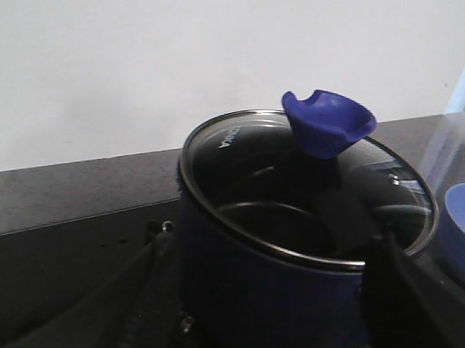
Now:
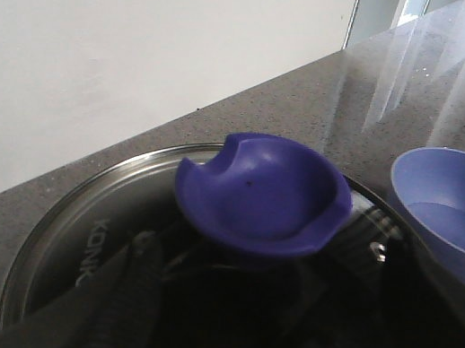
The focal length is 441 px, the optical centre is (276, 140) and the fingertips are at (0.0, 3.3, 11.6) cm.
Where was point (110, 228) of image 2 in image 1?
[242, 129]
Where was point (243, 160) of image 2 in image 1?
[318, 101]
